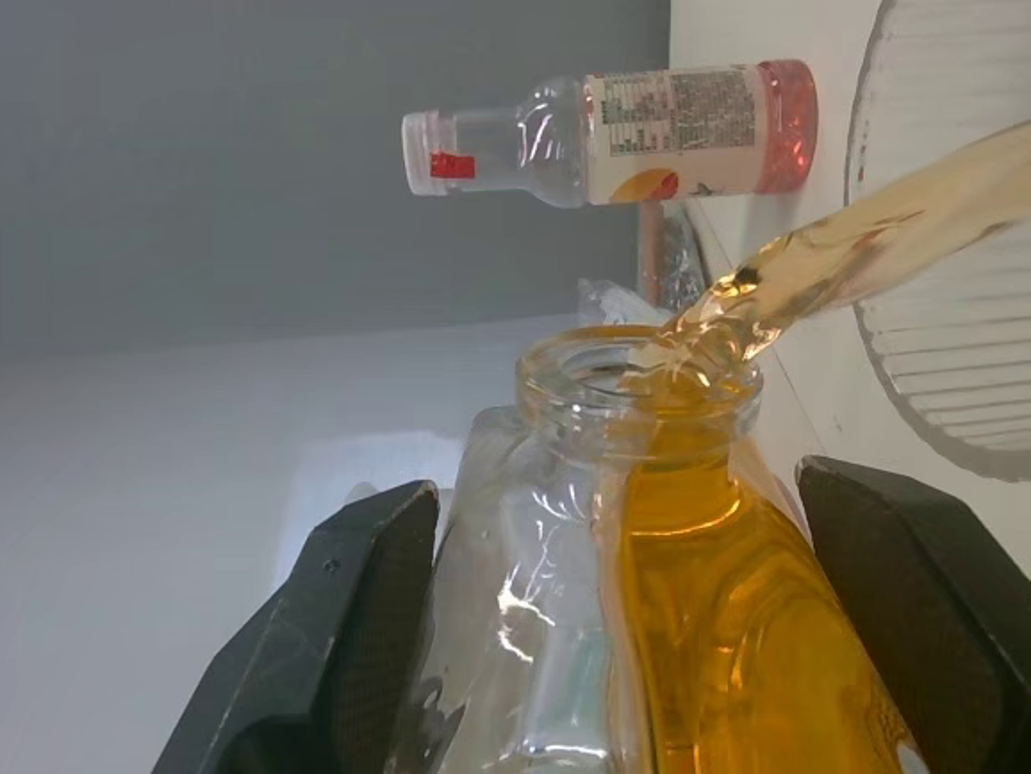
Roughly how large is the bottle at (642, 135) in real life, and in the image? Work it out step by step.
True span ≈ 19.3 cm
Edge pixels: (403, 152), (816, 123)
Span in the image = sqrt((816 - 403)^2 + (152 - 123)^2) = 414 px
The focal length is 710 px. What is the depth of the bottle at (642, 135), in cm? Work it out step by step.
Depth = focal length * true span / span in the image = 710 * 19.3 / 414 = 33.1 cm
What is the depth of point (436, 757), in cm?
7.2
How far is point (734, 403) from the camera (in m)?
0.094
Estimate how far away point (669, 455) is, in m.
0.091
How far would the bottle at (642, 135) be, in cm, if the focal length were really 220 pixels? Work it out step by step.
Depth = focal length * true span / span in the image = 220 * 19.3 / 414 = 10.3 cm
